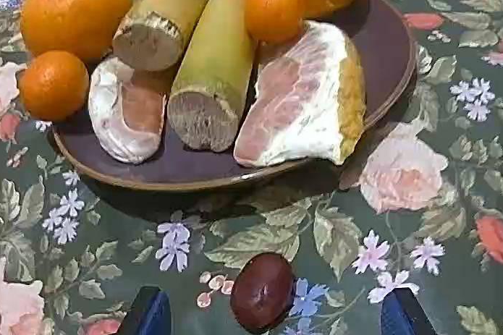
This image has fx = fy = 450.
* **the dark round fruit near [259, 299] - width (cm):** 2.0
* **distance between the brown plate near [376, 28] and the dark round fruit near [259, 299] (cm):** 15.8
